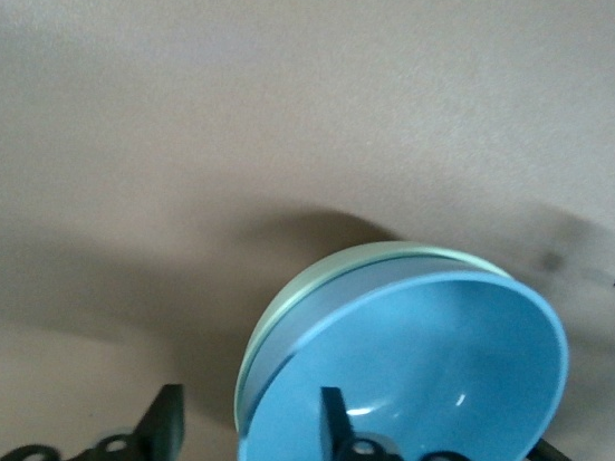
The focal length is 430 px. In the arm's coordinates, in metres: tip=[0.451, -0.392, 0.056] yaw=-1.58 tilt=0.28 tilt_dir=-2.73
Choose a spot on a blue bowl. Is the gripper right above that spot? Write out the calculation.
Blue bowl: at (420, 389)
Where the gripper would land: (250, 423)
Error right in the picture: about 0.089 m
Error up in the picture: about -0.026 m (measured parallel to the ground, though from here the point appears above the landing spot)
Picture right, in the arm's axes = (cos(yaw), sin(yaw)) = (cos(-1.58), sin(-1.58)) = (-0.009, -1.000)
Picture up, in the arm's axes = (-sin(yaw), cos(yaw)) = (1.000, -0.009)
Move = error right * picture right + error up * picture up = 0.089 * (-0.009, -1.000) + (-0.026) * (1.000, -0.009) = (-0.027, -0.089) m
New position = tip + move = (0.451, -0.392) + (-0.027, -0.089) = (0.424, -0.481) m
Distance to move = sqrt((-0.027)^2 + (-0.089)^2) = 0.093 m
Lined up (within 0.02 m)? 0.093 >= 0.02, so no
